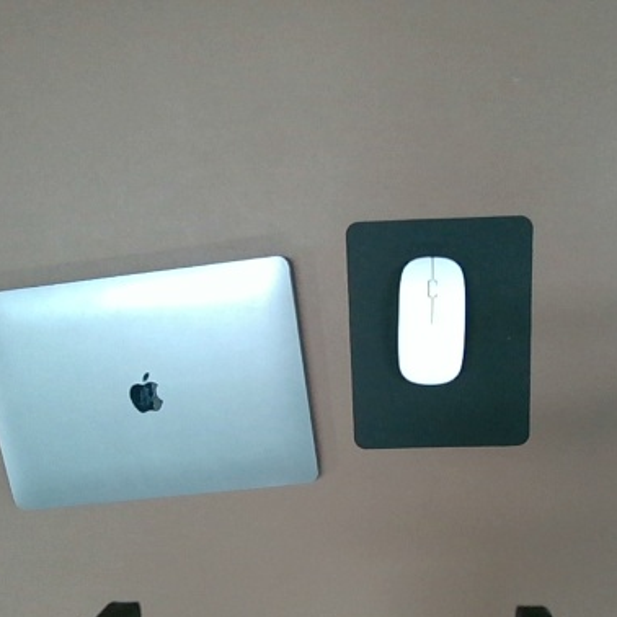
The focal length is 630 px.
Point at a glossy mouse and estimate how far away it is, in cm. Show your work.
Position in the image: (428, 320)
Opposite edges: (431, 257), (431, 384)
Apparent size = 384 - 257 = 127 px
Actual size: about 11.1 cm
Distance from the camera = focal length * actual size / apparent size = 630 * 11.1 / 127 = 55.1 cm
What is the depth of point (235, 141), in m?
0.546
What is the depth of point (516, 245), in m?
0.557
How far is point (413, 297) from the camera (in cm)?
54.7
